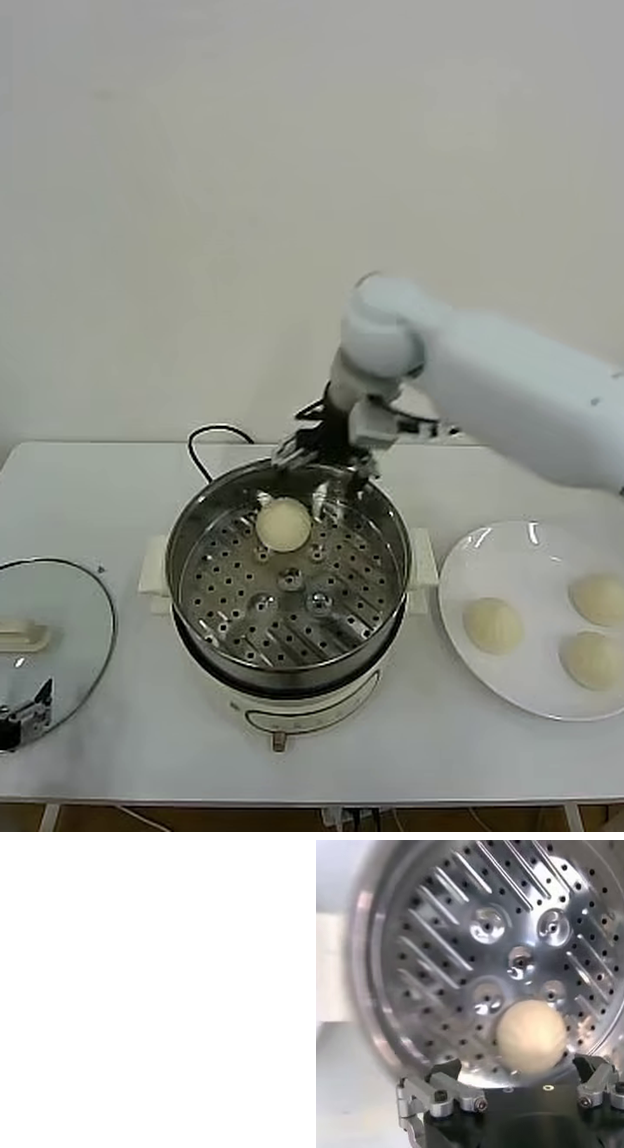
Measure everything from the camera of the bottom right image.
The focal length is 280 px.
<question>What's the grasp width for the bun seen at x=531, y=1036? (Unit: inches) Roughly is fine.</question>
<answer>3</answer>
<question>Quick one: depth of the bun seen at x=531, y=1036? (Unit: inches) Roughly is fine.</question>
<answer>11</answer>
